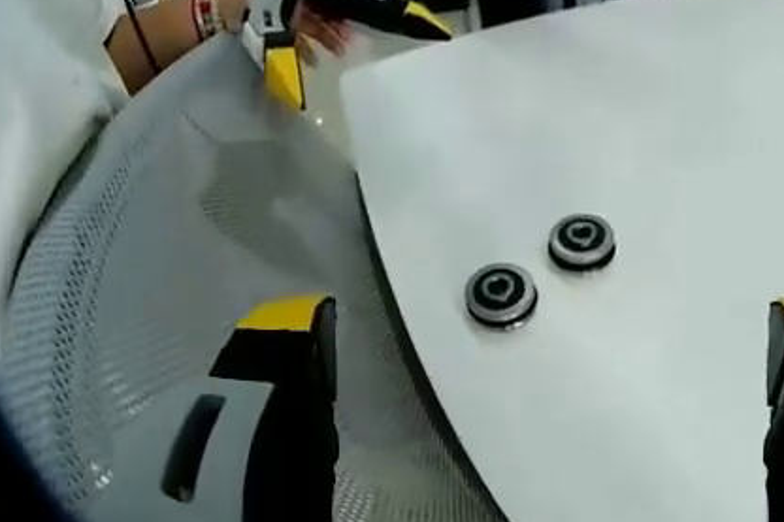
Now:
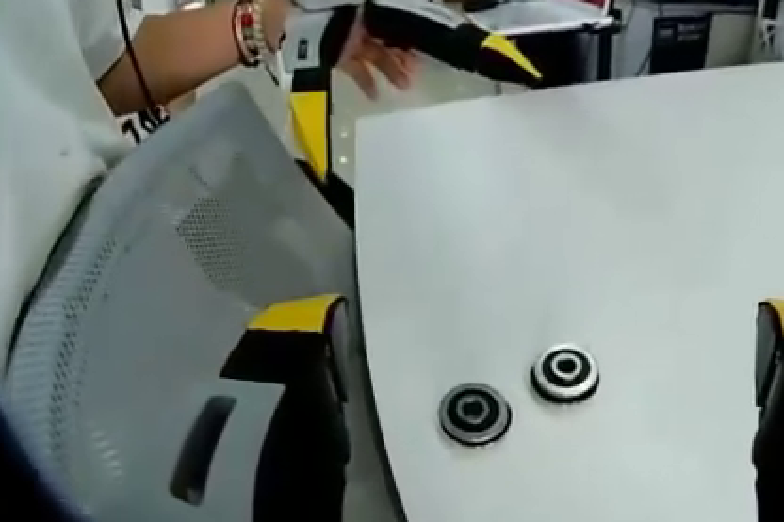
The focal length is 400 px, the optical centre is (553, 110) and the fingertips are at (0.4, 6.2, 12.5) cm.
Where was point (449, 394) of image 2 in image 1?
[473, 277]
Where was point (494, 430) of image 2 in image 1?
[521, 306]
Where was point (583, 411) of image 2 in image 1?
[603, 280]
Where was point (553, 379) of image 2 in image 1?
[570, 246]
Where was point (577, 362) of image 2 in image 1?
[592, 228]
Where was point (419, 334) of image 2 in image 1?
[432, 232]
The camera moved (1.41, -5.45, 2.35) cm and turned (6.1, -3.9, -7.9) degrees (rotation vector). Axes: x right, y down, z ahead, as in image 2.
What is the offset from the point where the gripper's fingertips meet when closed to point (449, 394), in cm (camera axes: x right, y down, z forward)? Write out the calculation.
In image 1: (473, 277)
Lens distortion: too large to triangulate
Depth ≈ 19.3 cm
Right of the camera ≈ -6.3 cm
Down from the camera ≈ 17.3 cm
Offset = (right, down, depth) - fingertips = (-6.3, 17.3, 19.3) - (0.4, 6.2, 12.5) = (-6.7, 11.1, 6.8) cm
Between the fingers? no
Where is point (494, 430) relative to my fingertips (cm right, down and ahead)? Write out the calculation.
In image 1: (521, 306)
Lens distortion: too large to triangulate
Depth ≈ 17.2 cm
Right of the camera ≈ -3.4 cm
Down from the camera ≈ 18.2 cm
Offset = (right, down, depth) - fingertips = (-3.4, 18.2, 17.2) - (0.4, 6.2, 12.5) = (-3.8, 12.0, 4.7) cm
Between the fingers? no
